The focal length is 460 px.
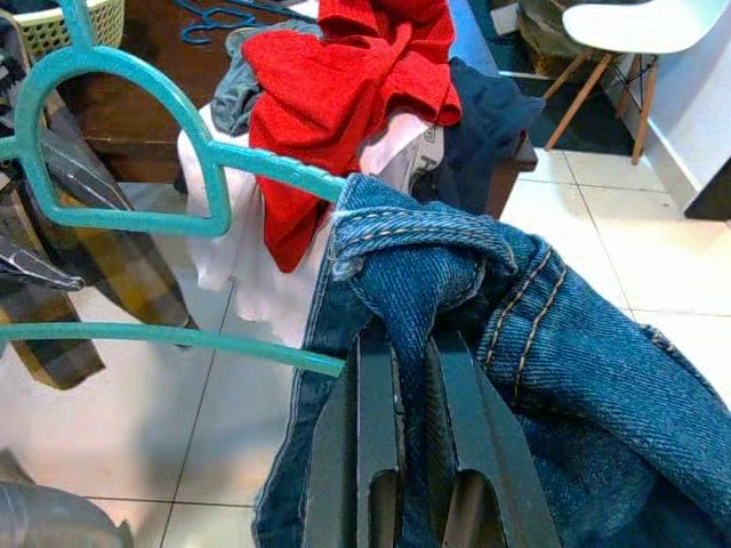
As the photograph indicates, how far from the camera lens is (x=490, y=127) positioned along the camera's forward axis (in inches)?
19.39

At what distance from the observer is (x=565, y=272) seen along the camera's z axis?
0.11 meters

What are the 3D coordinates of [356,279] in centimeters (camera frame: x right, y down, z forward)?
(-0.1, 0.2, 9.5)

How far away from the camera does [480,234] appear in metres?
0.10

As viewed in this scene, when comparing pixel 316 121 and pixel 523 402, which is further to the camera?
pixel 316 121

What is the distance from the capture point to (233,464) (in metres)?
0.90

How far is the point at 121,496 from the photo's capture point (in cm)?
84.6

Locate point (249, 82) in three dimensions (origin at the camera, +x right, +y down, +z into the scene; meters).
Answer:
(-0.135, -0.220, 0.553)

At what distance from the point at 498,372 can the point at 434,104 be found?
388mm

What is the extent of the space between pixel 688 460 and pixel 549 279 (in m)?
0.04

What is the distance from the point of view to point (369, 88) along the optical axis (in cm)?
43.2

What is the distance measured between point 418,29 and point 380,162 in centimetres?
22.6

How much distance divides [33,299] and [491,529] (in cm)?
64.7

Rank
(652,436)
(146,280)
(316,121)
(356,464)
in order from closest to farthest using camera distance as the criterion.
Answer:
(356,464)
(652,436)
(316,121)
(146,280)

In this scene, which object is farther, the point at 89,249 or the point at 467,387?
the point at 89,249

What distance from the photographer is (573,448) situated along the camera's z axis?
0.10 metres

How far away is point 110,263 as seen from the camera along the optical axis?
0.59m

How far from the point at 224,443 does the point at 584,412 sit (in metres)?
0.94

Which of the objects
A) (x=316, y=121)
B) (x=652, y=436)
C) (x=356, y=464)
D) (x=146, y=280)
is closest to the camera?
(x=356, y=464)

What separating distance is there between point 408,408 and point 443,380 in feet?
0.04

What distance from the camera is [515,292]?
0.11 meters

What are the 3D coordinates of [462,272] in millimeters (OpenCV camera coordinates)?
(20, 1, 96)

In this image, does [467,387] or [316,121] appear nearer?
[467,387]
